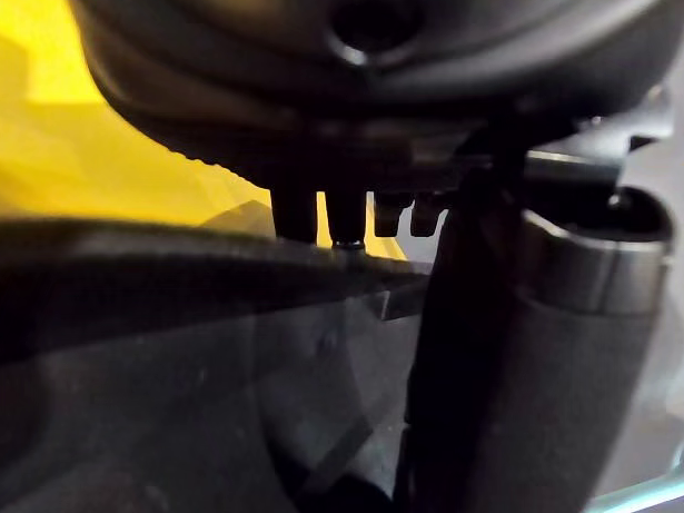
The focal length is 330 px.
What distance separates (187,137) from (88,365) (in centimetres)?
3.8

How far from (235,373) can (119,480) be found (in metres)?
0.02

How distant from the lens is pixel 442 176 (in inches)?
2.54

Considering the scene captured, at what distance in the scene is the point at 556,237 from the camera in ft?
0.14

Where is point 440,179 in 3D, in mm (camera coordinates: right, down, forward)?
(20, -15, 66)

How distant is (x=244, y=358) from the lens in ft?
0.22

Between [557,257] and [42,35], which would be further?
[42,35]

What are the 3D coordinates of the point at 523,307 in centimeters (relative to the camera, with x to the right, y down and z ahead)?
(2.5, 0.7, 4.5)

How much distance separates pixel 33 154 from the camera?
0.257ft

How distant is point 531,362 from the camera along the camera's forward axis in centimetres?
4.6

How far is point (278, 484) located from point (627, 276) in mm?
75

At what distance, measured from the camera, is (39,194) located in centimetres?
8.0

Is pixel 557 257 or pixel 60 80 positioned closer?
pixel 557 257

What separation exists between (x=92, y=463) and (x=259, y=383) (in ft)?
0.10

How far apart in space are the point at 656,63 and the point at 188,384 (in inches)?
3.40

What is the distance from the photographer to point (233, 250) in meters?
0.06

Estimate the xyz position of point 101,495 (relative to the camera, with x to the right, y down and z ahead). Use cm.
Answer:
(-3.5, 3.5, 4.8)

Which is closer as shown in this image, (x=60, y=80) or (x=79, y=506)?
(x=79, y=506)

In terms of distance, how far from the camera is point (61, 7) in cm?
11.4

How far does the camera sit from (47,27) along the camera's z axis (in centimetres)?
11.2
